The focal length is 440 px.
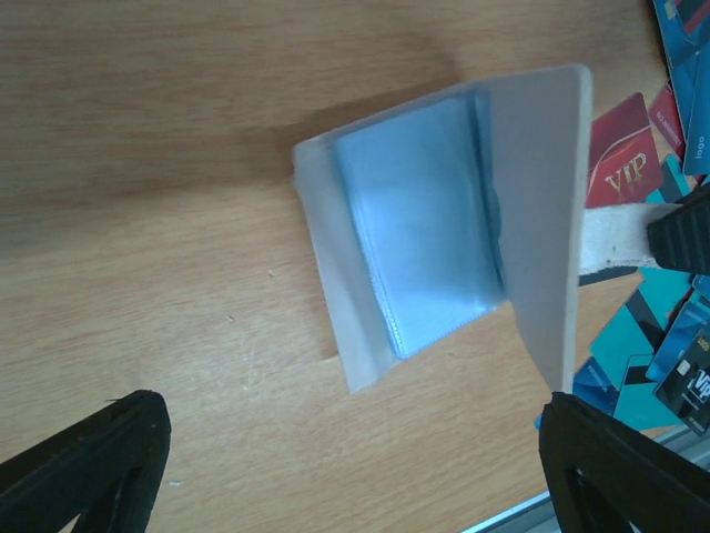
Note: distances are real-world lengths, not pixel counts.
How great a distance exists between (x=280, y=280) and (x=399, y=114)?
78mm

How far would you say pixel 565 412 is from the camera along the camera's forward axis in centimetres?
8.4

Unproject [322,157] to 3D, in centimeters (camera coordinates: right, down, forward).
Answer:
(-1.1, -4.0, 16.3)

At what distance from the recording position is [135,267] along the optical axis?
5.95 inches

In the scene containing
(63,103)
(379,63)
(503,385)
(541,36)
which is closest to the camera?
(63,103)

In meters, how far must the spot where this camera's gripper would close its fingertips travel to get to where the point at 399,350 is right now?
0.091

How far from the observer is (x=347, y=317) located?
18.4cm

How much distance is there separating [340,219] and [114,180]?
79 mm

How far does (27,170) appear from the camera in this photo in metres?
0.133

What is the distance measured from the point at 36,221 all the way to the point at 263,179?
74 mm

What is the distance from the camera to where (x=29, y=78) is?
0.128 meters

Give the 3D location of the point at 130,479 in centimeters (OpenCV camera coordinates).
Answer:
(-4.3, 4.2, 8.3)

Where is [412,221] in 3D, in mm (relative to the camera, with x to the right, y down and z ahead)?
(24, -16, 170)

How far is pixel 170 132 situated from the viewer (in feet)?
0.477

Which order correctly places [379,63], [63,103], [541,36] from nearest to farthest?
[63,103] < [379,63] < [541,36]

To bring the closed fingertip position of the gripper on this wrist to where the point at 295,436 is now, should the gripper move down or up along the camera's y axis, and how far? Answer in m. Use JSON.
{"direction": "down", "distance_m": 0.043}

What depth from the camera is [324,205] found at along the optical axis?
0.168 meters

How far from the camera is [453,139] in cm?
16.6

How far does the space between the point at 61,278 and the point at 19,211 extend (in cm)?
2.4

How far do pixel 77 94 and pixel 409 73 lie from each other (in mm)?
117

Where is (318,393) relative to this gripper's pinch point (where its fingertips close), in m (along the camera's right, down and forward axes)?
(-0.015, 0.023, 0.094)

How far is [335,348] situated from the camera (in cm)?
18.7

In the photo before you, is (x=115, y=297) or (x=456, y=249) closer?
(x=115, y=297)

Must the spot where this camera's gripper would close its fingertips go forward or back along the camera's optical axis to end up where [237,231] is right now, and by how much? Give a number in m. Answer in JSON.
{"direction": "forward", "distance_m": 0.066}

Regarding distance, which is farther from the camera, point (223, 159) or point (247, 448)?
point (247, 448)

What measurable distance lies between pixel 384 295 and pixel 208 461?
10.0 centimetres

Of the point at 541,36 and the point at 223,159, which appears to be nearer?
the point at 223,159
